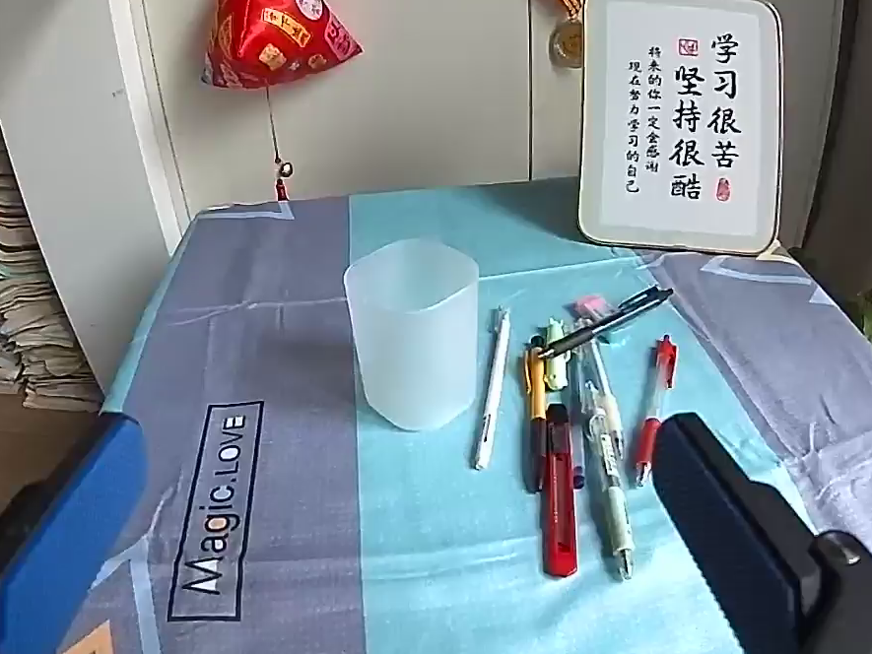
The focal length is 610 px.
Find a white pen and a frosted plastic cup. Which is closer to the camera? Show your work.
White pen: pixel (493, 388), depth ~ 38.0 cm
Frosted plastic cup: pixel (412, 347), depth ~ 32.7 cm
Comparison: 32.7 < 38.0
Closer to the camera: frosted plastic cup
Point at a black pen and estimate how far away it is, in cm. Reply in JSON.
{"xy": [607, 324], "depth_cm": 40.6}
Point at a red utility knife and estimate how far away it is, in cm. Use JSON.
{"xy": [560, 494], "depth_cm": 30.4}
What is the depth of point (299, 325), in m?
0.460
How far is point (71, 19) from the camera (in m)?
0.665
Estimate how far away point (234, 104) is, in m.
0.803
